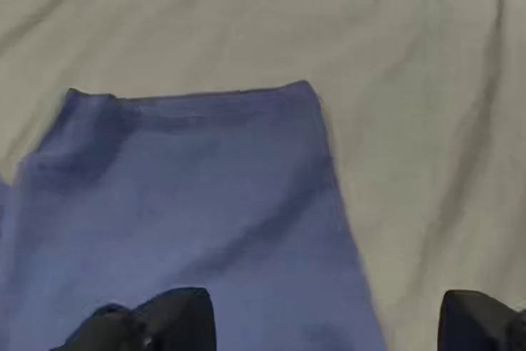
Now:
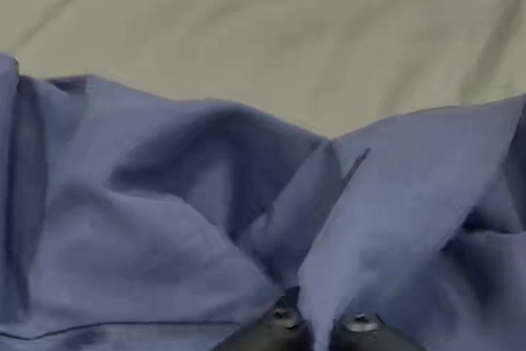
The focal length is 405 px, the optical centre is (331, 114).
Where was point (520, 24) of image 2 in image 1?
[489, 139]
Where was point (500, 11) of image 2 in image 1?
[469, 124]
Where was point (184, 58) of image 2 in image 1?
[151, 226]
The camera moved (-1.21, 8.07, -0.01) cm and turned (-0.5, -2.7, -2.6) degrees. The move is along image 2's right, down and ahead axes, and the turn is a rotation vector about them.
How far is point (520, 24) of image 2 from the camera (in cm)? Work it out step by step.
Match in image 1: (489, 139)
Lens distortion: too large to triangulate
Depth by eye ~ 25.2 cm
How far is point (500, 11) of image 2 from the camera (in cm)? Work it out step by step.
Match in image 1: (469, 124)
Lens distortion: too large to triangulate
Depth by eye ~ 26.0 cm
